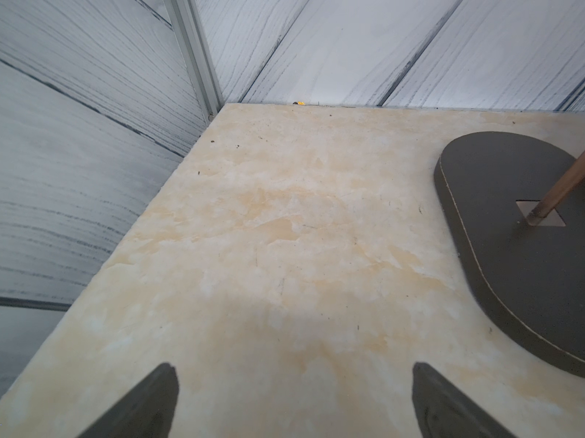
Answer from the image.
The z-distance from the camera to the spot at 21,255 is 8 inches.
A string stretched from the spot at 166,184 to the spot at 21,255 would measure 5 inches.
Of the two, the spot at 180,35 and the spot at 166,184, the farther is the spot at 180,35.
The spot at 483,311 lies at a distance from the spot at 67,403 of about 11 inches.
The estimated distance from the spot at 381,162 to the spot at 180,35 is 12 inches.
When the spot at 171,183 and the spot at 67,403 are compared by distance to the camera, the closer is the spot at 67,403.
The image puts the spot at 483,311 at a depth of 7 inches.
